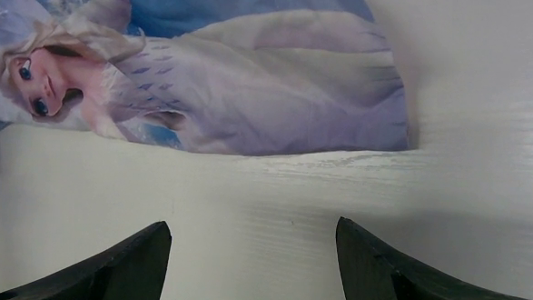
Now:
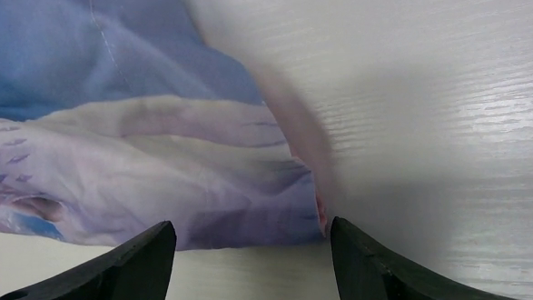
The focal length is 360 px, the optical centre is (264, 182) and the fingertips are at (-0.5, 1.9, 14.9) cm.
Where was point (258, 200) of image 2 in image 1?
[354, 113]
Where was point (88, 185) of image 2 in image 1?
[215, 94]
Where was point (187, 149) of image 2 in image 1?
[304, 61]
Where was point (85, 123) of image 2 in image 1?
[229, 36]
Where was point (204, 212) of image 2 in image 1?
[307, 120]
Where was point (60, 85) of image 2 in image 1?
out of view
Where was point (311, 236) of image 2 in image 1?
[397, 144]
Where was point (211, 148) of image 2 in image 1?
[326, 58]
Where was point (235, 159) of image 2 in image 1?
[345, 67]
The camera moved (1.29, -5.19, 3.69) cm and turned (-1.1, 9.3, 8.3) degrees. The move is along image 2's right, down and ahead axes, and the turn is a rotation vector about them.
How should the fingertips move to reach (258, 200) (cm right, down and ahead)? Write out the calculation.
Match in image 1: (354, 113)
Lens distortion: small
With the camera's turn undone = (354, 113) rotated by (1.1, -9.3, -8.3) degrees = (283, 100)
Parallax in y = 100 - 200 = -100 px
Pixels from centre = 100 - 182 = -82 px
Depth = (focal length * move down - pixels from centre * move ahead) / parallax = (360 * (-5.19) - (-82) * 3.69) / (-100) = (-1868.4 - (-302.58)) / (-100) = -1565.82 / (-100) = 15.7 cm
Right of the camera = (x - centre x) * depth / focal length = (258 - 264) * 15.7 / 360 = -0.3 cm
Down from the camera = (y - centre y) * depth / focal length = (200 - 182) * 15.7 / 360 = 0.8 cm
Offset = (right, down, depth) - fingertips = (-0.3, 0.8, 15.7) - (-0.5, 1.9, 14.9) = (0.2, -1.1, 0.8) cm
Is that point where the fingertips would close? maybe
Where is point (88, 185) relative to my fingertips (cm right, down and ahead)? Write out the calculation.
Match in image 1: (215, 94)
Lens distortion: small
With the camera's turn undone = (215, 94) rotated by (1.1, -9.3, -8.3) degrees = (140, 96)
Parallax in y = 96 - 185 = -89 px
Pixels from centre = 96 - 182 = -86 px
Depth = (focal length * move down - pixels from centre * move ahead) / parallax = (360 * (-5.19) - (-86) * 3.69) / (-89) = (-1868.4 - (-317.34)) / (-89) = -1551.06 / (-89) = 17.4 cm
Right of the camera = (x - centre x) * depth / focal length = (88 - 264) * 17.4 / 360 = -8.5 cm
Down from the camera = (y - centre y) * depth / focal length = (185 - 182) * 17.4 / 360 = 0.1 cm
Offset = (right, down, depth) - fingertips = (-8.5, 0.1, 17.4) - (-0.5, 1.9, 14.9) = (-8.0, -1.8, 2.5) cm
Is that point where the fingertips would close? no
